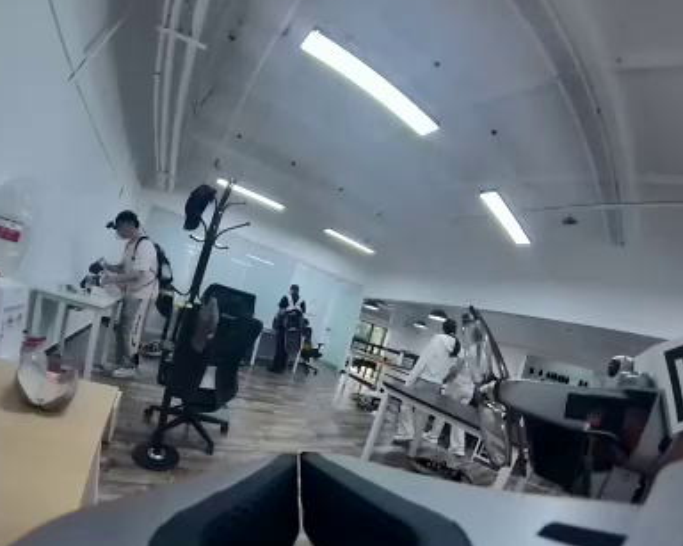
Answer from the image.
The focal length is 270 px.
Q: If I drew a straight line from the spot at pixel [523, 175] to the spot at pixel [98, 96], how long would it be? (in m)
A: roughly 4.60 meters
Q: Which has the larger distance to the camera, the spot at pixel [98, 96] or the spot at pixel [104, 381]?
A: the spot at pixel [104, 381]
Q: Compute the depth of the spot at pixel [523, 175] in camera coordinates. (in m)
A: roughly 3.29 meters
Q: depth check: the spot at pixel [418, 301] vs the spot at pixel [262, 72], which is farther
A: the spot at pixel [418, 301]
Q: How much farther from the camera is the spot at pixel [393, 338] than the spot at pixel [351, 454]? (in m)
A: roughly 3.44 meters
